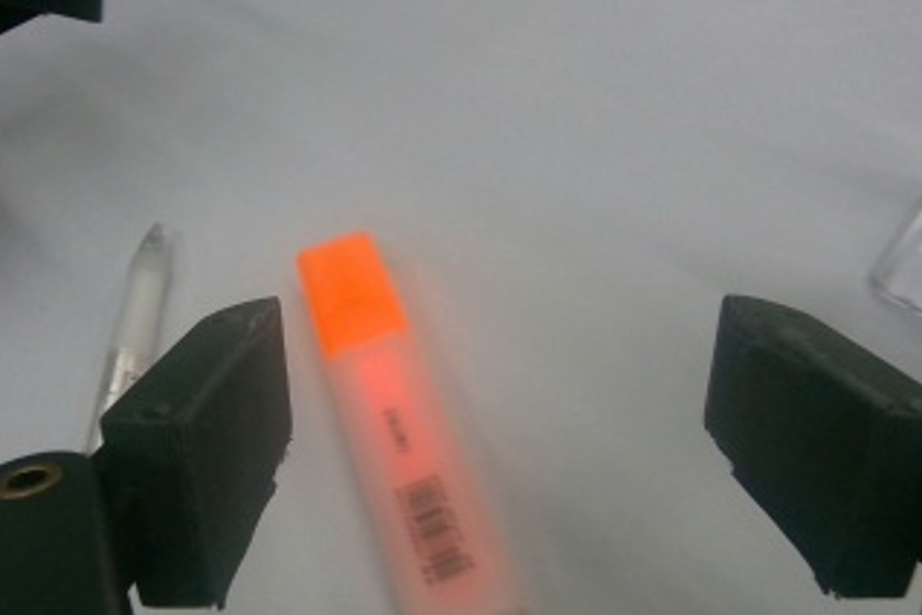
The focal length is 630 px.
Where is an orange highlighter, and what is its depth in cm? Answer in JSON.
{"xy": [456, 596], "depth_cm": 13.0}
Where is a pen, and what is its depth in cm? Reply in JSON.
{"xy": [131, 349], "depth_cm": 19.0}
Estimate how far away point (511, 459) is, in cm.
16.0
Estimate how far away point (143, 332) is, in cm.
19.4
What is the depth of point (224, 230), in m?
0.216
